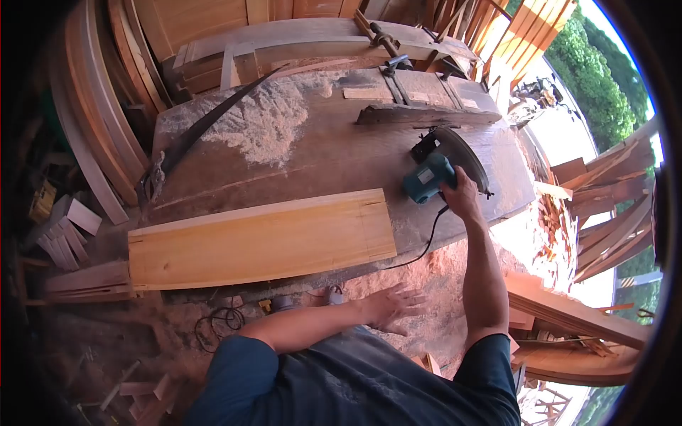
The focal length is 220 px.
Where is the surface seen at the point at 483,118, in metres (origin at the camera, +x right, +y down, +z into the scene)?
(0.609, -0.404, 0.678)

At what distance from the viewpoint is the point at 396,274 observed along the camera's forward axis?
54.64 inches

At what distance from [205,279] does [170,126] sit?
21.68 inches

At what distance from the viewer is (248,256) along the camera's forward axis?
486 mm

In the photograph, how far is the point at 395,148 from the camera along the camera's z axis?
25.31 inches

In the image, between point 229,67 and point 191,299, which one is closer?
point 191,299

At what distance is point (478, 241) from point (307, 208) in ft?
1.25

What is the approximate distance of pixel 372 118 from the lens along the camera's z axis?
2.028ft

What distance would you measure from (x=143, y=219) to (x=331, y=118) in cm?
65.5

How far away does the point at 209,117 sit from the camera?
1.919 feet

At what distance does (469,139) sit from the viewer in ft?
2.35

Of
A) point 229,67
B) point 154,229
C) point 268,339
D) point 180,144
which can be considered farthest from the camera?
point 229,67

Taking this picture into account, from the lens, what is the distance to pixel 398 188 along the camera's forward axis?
1.999ft

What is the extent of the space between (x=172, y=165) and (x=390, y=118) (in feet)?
2.32

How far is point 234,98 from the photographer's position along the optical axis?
0.61 metres

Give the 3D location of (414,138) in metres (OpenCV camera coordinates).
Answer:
(0.266, -0.263, 0.666)

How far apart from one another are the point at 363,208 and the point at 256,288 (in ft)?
1.11

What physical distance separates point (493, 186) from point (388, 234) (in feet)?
1.74

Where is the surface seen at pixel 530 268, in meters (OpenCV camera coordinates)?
(2.271, 0.608, 1.733)

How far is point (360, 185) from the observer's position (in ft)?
2.01

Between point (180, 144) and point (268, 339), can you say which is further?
point (180, 144)

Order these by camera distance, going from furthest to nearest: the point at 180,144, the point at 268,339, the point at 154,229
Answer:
the point at 180,144 > the point at 154,229 > the point at 268,339

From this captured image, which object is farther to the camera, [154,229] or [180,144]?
[180,144]
